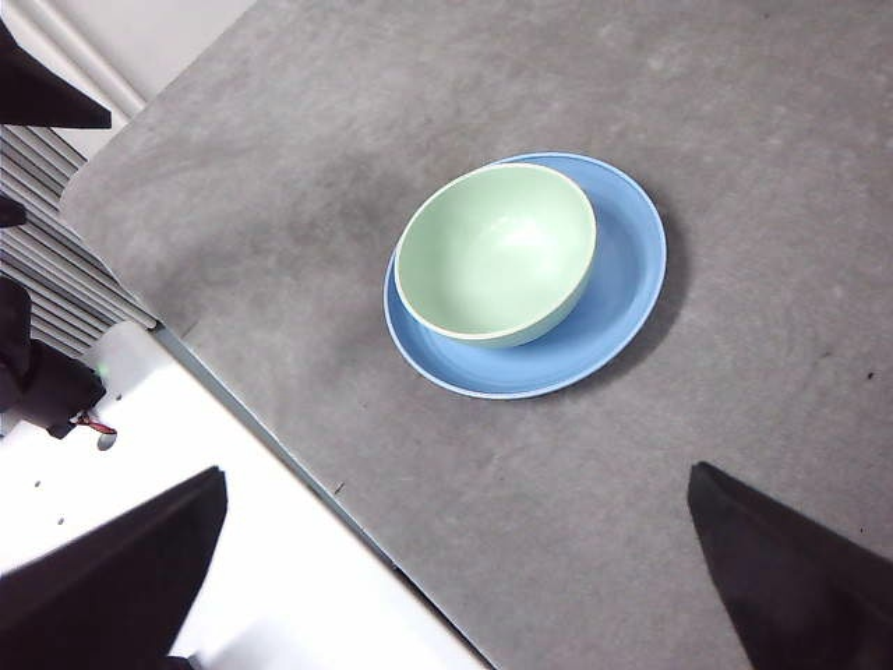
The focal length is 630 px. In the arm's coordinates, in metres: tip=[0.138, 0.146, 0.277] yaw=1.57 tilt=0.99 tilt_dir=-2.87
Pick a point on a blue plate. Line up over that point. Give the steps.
Blue plate: at (611, 310)
Where the gripper would land: (639, 642)
Error right in the picture ≈ 0.012 m (measured parallel to the ground, though from here the point appears left of the landing spot)
Error up in the picture ≈ 0.195 m
Picture right, in the arm's axes = (cos(yaw), sin(yaw)) = (cos(1.57), sin(1.57)) = (0.001, 1.000)
Picture up, in the arm's axes = (-sin(yaw), cos(yaw)) = (-1.000, 0.001)
Move = error right × picture right + error up × picture up = 0.012 × (0.001, 1.000) + 0.195 × (-1.000, 0.001) = (-0.195, 0.012) m
Target = tip + move = (0.138, 0.146) + (-0.195, 0.012) = (-0.057, 0.158) m
Length of the move = √((-0.195)² + 0.012²) = 0.195 m
Lined up before moving (within 0.02 m)? 0.195 ≥ 0.02, so no
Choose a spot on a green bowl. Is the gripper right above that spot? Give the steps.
Green bowl: at (497, 250)
Where the gripper would land: (639, 642)
Error right in the picture ≈ -0.061 m
Error up in the picture ≈ 0.257 m
Picture right, in the arm's axes = (cos(yaw), sin(yaw)) = (cos(1.57), sin(1.57)) = (0.001, 1.000)
Picture up, in the arm's axes = (-sin(yaw), cos(yaw)) = (-1.000, 0.001)
Move = error right × picture right + error up × picture up = -0.061 × (0.001, 1.000) + 0.257 × (-1.000, 0.001) = (-0.257, -0.061) m
Target = tip + move = (0.138, 0.146) + (-0.257, -0.061) = (-0.119, 0.085) m
Length of the move = √((-0.257)² + (-0.061)²) = 0.264 m
Lined up (within 0.02 m)? 0.264 ≥ 0.02, so no
